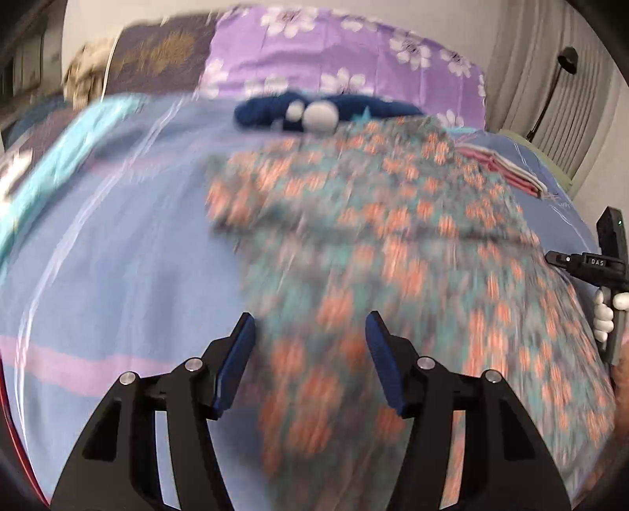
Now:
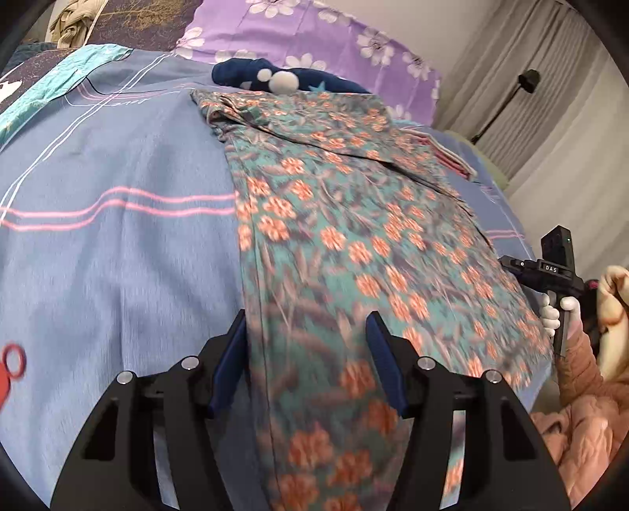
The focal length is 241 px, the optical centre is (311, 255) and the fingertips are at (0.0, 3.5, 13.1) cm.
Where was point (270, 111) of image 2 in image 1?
[302, 183]
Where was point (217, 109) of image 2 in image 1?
[223, 208]
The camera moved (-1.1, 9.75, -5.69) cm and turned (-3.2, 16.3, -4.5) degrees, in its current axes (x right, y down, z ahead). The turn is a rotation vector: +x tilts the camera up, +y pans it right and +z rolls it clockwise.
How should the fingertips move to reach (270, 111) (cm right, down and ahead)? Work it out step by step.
Same point in image 1: (302, 183)
Lens distortion: too large to triangulate
Depth ≈ 26.8 cm
Right of the camera ≈ -5.3 cm
Down from the camera ≈ -18.5 cm
From the fingertips = (right, down, depth) − fingertips = (-5.3, -18.5, 26.8) − (0.0, 3.5, 13.1) = (-5.3, -22.0, 13.7) cm
Between the fingers? no
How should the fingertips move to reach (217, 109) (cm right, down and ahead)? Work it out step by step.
Same point in image 1: (223, 208)
Lens distortion: too large to triangulate
Depth ≈ 19.2 cm
Right of the camera ≈ -9.2 cm
Down from the camera ≈ -14.3 cm
From the fingertips = (right, down, depth) − fingertips = (-9.2, -14.3, 19.2) − (0.0, 3.5, 13.1) = (-9.2, -17.8, 6.1) cm
Between the fingers? no
